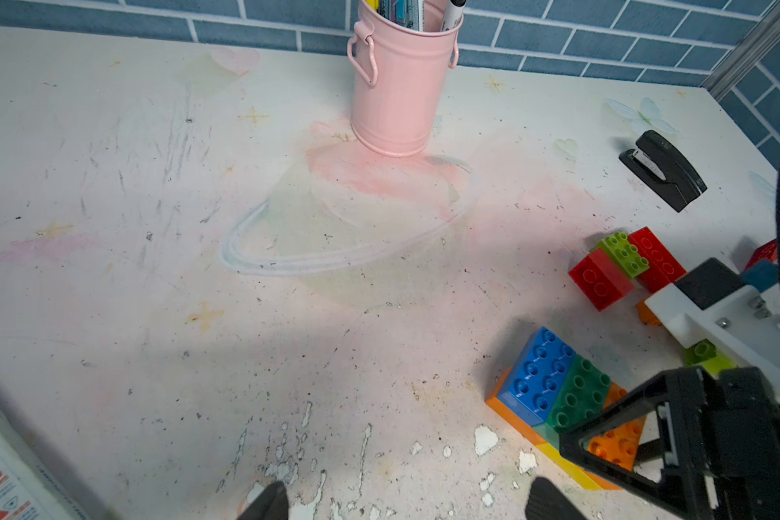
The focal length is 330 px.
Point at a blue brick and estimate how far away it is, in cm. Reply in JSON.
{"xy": [527, 394], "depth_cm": 23.1}
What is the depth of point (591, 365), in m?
0.245
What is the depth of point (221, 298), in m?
0.260
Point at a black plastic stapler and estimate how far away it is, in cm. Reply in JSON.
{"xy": [657, 161], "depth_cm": 41.4}
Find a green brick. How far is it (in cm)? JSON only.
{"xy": [614, 244], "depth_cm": 34.1}
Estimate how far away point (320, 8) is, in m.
0.407
